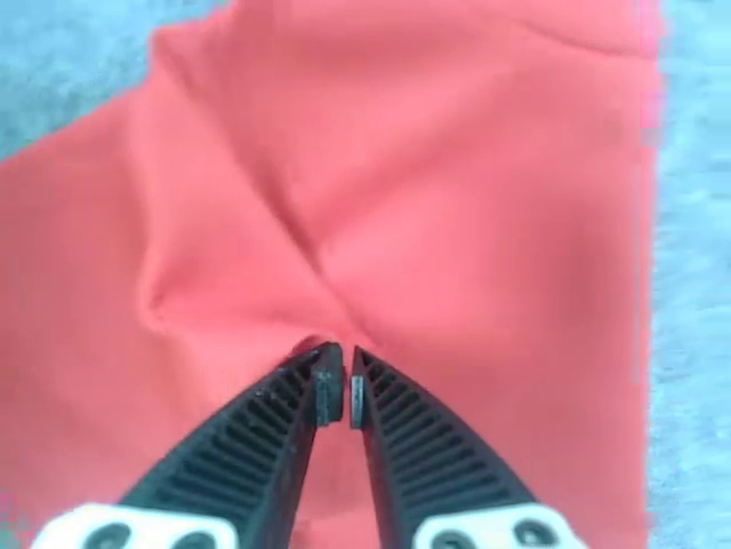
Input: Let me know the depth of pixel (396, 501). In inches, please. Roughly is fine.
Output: 3
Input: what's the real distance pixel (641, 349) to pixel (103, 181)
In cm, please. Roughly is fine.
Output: 17
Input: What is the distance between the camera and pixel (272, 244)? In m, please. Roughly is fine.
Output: 0.14
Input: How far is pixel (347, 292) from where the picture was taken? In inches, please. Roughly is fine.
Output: 6
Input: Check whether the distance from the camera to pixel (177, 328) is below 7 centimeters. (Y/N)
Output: N.
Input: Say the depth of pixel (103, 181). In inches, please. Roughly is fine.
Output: 5
